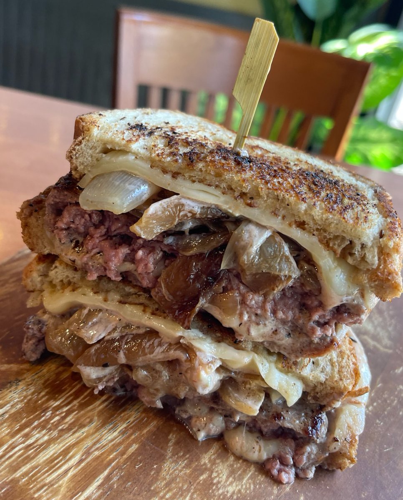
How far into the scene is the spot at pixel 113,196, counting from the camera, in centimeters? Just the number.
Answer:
22.4
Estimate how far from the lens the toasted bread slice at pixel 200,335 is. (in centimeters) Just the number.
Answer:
24.2
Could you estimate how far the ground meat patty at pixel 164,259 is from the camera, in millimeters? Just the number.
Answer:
236
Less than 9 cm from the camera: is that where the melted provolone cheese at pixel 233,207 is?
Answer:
No
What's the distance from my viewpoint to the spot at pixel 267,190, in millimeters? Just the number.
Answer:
225
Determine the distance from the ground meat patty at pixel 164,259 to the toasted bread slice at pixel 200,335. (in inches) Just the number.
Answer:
1.2
